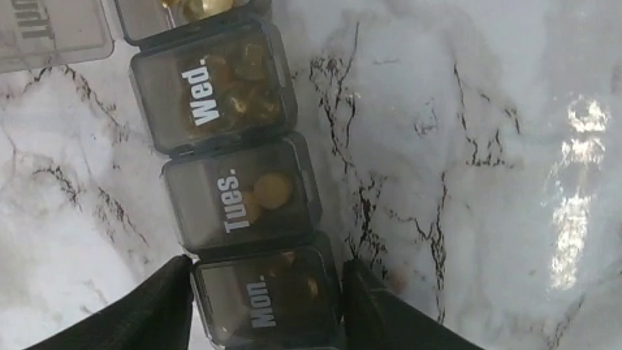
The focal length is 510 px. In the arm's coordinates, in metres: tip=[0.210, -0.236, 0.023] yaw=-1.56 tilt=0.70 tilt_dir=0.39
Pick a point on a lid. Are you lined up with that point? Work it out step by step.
Lid: pixel (5, 7)
Where the gripper would land if it went straight down: (269, 272)
Error right in the image ~ -0.090 m
Error up in the image ~ 0.079 m
Image right, in the arm's axes = (cos(yaw), sin(yaw)) = (cos(-1.56), sin(-1.56)) = (0.011, -1.000)
Image up, in the arm's axes = (-sin(yaw), cos(yaw)) = (1.000, 0.011)
Move = error right * image right + error up * image up = -0.090 * (0.011, -1.000) + 0.079 * (1.000, 0.011) = (0.078, 0.091) m
New position = tip + move = (0.210, -0.236) + (0.078, 0.091) = (0.288, -0.145) m
Distance to move = sqrt(0.078**2 + 0.091**2) = 0.120 m
Lined up (within 0.02 m)? 0.120 >= 0.02, so no
